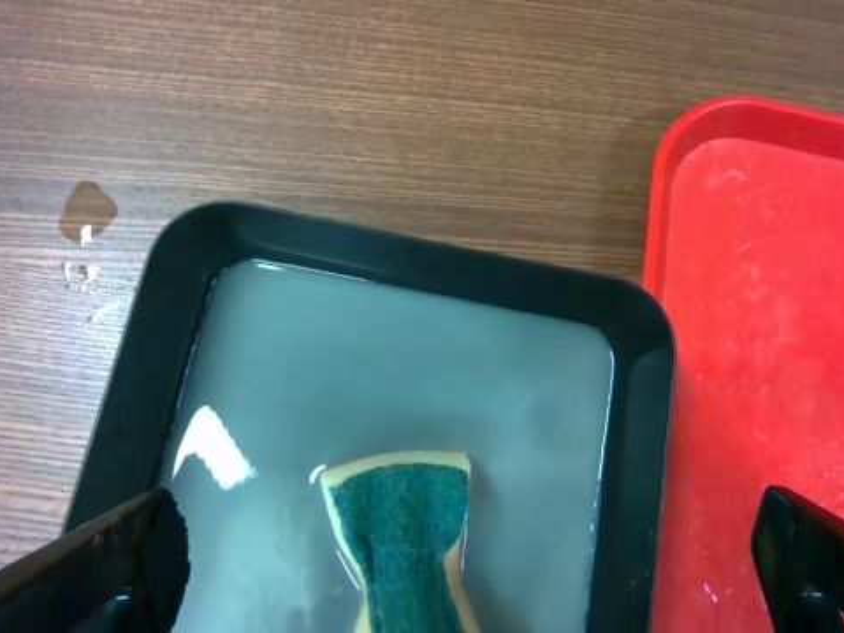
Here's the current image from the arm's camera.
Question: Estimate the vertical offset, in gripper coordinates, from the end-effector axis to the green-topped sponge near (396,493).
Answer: Down: 6.7cm

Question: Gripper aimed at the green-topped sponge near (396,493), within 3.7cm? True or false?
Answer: False

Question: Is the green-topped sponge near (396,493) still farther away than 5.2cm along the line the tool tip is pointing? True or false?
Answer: True

